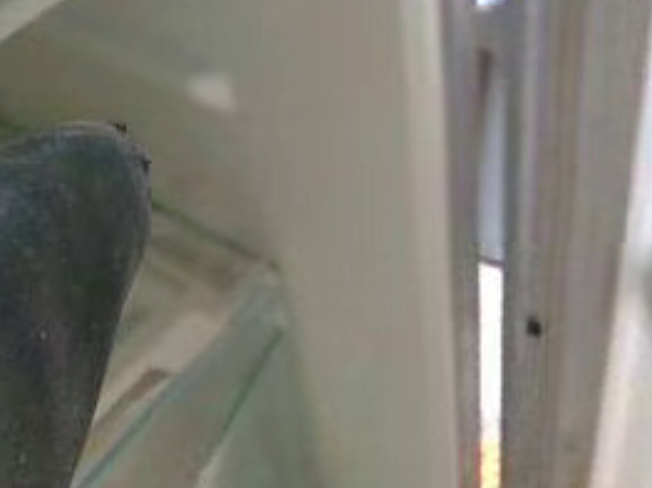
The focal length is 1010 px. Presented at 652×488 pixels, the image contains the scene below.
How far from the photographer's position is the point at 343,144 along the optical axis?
371 mm

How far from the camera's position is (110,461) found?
16.38 inches

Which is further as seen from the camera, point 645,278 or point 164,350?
point 164,350

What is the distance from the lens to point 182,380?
0.428 m

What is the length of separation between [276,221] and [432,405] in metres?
0.115

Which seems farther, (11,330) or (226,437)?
(226,437)

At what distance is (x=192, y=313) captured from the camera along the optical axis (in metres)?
0.431

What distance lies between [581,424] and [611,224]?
0.425 ft

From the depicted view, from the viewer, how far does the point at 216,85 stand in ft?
1.266

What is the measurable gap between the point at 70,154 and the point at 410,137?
0.264m

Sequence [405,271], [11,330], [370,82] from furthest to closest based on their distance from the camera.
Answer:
[405,271], [370,82], [11,330]

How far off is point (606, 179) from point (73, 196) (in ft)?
0.849

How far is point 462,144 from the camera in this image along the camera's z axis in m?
0.338

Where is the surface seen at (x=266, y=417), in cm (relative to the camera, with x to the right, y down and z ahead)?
(-2.9, 8.7, 53.1)

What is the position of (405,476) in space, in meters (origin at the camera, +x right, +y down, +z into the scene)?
(0.042, 0.121, 0.543)

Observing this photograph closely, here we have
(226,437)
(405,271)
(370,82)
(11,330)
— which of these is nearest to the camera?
(11,330)

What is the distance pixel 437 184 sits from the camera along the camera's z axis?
35.6 centimetres

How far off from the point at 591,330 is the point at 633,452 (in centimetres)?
6.8

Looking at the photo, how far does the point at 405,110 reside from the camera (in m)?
0.338

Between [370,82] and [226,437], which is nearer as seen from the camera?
[370,82]

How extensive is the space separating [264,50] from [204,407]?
0.177 m

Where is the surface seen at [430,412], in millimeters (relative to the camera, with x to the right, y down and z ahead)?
(49, 77, 478)

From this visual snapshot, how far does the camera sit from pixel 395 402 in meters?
0.491
